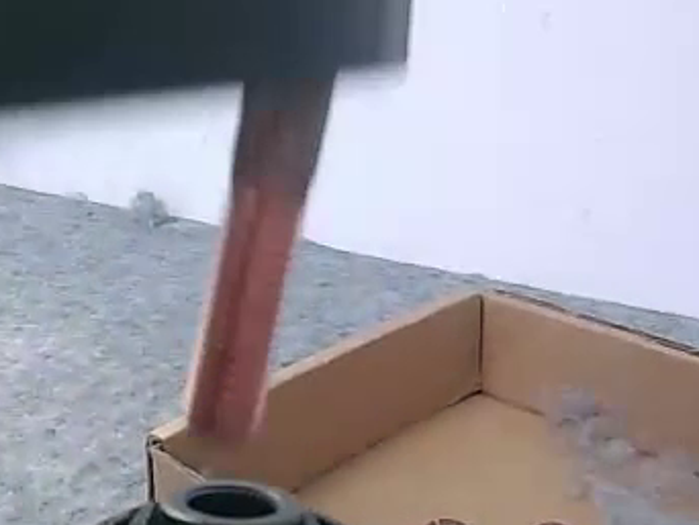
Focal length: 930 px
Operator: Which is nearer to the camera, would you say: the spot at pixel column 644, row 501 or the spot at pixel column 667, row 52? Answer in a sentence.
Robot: Of the spot at pixel column 644, row 501 and the spot at pixel column 667, row 52, the lower depth value goes to the spot at pixel column 644, row 501.
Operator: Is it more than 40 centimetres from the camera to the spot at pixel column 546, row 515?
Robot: no
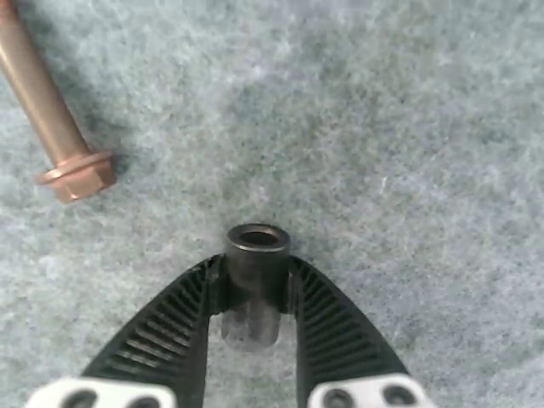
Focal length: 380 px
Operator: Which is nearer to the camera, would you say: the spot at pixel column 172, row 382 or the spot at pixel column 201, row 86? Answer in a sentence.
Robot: Of the spot at pixel column 172, row 382 and the spot at pixel column 201, row 86, the lower depth value goes to the spot at pixel column 172, row 382.
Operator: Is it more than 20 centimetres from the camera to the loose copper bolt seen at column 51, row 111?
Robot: no
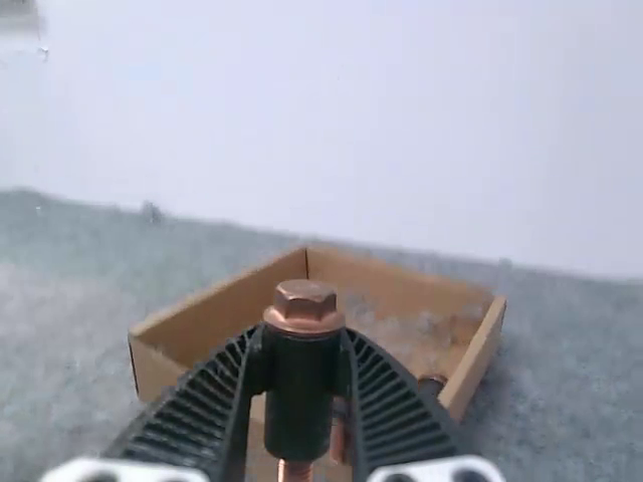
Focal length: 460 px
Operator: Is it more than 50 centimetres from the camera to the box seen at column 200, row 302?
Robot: no
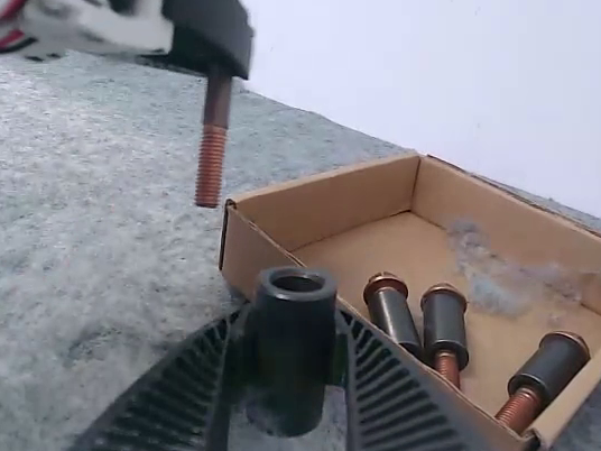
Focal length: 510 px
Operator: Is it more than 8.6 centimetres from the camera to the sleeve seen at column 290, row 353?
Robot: yes
